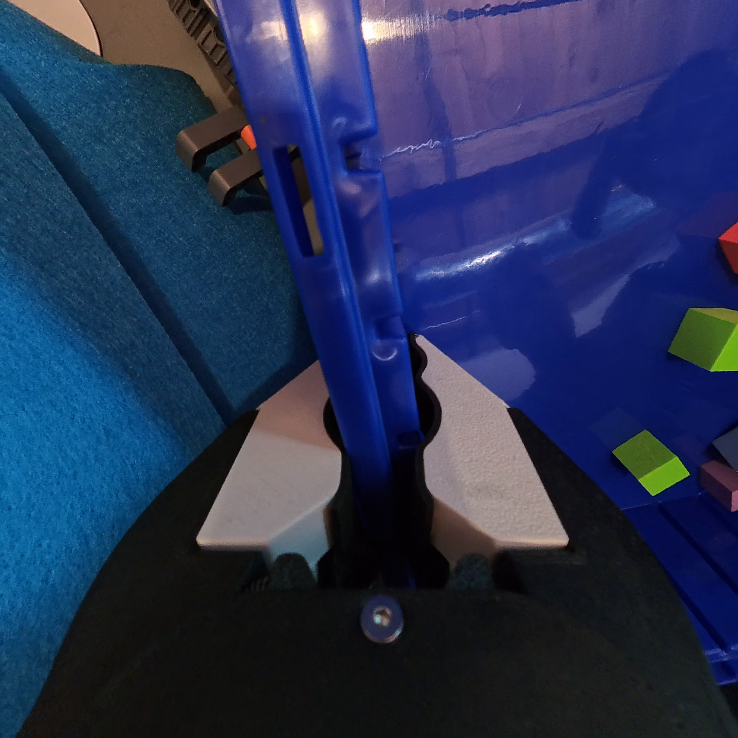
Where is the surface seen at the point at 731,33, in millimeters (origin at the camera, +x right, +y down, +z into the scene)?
(132, -122, 123)

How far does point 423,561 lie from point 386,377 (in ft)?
0.170

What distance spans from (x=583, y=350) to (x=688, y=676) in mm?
166

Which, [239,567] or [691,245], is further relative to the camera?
[691,245]

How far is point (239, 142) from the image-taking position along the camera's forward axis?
17.4cm

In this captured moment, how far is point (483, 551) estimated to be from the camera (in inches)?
2.41

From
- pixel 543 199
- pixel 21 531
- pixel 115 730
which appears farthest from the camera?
pixel 543 199

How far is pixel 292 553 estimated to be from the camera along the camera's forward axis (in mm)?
60

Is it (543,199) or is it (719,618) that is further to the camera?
(719,618)

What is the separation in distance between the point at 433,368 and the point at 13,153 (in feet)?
0.438

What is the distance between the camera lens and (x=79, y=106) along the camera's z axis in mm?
132

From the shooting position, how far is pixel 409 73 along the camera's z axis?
0.123m

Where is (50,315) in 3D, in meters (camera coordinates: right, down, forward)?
(-0.082, -0.014, 0.095)

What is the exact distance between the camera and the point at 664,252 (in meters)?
0.160

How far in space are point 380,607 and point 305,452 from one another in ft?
0.125

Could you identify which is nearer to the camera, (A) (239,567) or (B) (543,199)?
(A) (239,567)

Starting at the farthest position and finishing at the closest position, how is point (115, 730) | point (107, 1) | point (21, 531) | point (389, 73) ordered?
point (107, 1) > point (389, 73) > point (21, 531) > point (115, 730)

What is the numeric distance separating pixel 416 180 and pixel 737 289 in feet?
0.581

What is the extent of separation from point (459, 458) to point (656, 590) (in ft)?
0.127

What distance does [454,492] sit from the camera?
0.070m

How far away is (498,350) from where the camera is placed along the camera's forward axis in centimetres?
18.0

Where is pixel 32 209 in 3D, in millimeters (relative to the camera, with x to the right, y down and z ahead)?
(-92, -44, 101)

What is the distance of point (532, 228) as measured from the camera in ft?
0.498
